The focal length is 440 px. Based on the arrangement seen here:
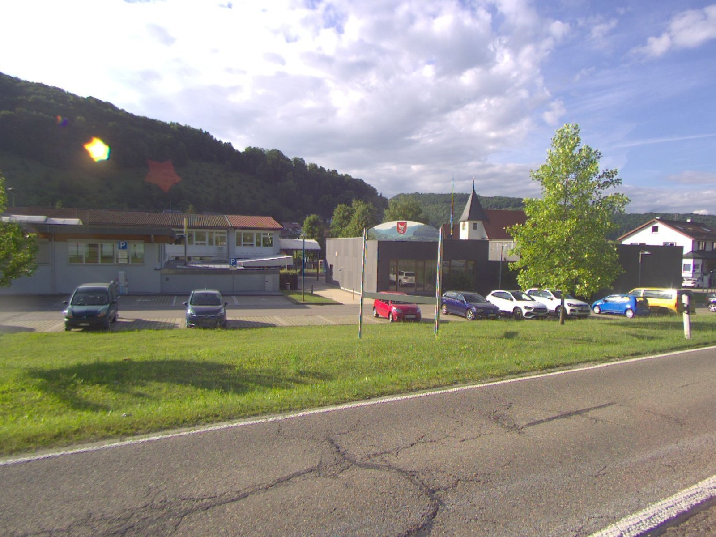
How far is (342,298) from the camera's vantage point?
1346 inches

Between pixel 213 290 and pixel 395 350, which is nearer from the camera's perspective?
pixel 395 350

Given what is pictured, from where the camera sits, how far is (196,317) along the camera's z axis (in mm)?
18822

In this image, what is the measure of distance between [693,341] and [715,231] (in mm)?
84127

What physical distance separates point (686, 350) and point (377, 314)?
17.1 m

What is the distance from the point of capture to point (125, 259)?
1247 inches

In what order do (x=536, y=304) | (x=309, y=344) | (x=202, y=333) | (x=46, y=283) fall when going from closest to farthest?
(x=309, y=344) → (x=202, y=333) → (x=536, y=304) → (x=46, y=283)

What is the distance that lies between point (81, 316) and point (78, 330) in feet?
2.93

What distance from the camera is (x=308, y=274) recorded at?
62.2m

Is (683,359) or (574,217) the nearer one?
(683,359)

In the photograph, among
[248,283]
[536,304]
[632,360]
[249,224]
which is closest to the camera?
[632,360]

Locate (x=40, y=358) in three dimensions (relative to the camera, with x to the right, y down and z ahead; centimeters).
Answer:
(-802, 218, 1097)

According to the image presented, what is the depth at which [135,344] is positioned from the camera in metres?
13.9

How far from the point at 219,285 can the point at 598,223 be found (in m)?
27.5

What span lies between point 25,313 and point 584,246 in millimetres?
25802

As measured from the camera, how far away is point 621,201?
54.5 feet

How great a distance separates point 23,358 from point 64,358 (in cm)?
94

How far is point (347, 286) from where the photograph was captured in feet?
142

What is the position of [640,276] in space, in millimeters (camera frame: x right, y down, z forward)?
(30151, 856, 47639)

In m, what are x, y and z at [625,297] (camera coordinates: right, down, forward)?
(17.93, 1.89, 29.86)

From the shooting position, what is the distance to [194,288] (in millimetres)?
34666

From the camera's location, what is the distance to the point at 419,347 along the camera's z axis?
33.3 ft

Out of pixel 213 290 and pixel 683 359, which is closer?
pixel 683 359
